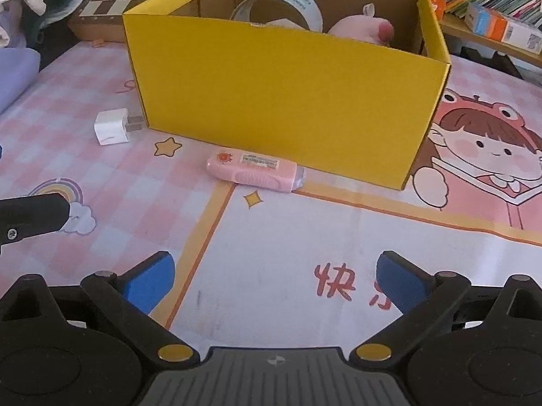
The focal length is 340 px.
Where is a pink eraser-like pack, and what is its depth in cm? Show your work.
Position in the image: (255, 165)
Edge pixels: (207, 160), (302, 179)
Size in the image = sqrt((302 - 207)^2 + (179 - 160)^2) = 97 px
True size ≈ 7.3 cm
Depth = focal length * true size / size in the image = 340 * 7.3 / 97 = 25.6 cm
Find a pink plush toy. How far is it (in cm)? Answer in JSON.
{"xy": [362, 30], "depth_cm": 30.9}
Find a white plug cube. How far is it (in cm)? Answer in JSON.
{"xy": [115, 127], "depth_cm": 27.7}
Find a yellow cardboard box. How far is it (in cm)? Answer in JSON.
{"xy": [285, 95], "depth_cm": 22.9}
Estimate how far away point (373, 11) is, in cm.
33.2
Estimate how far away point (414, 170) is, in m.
0.28
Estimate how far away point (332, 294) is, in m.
0.20
